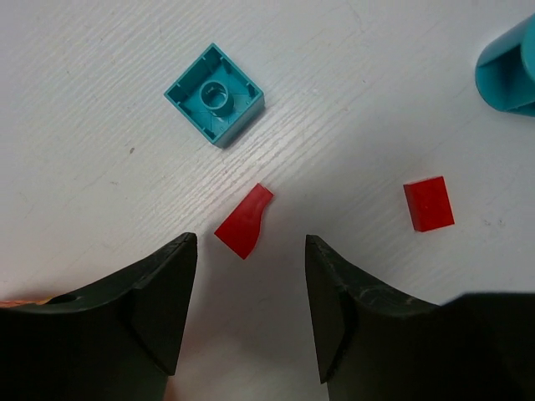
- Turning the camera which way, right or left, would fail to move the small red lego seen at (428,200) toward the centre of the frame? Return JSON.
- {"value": "left"}
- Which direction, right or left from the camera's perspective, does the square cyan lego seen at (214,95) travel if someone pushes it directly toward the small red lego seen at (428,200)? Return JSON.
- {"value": "right"}
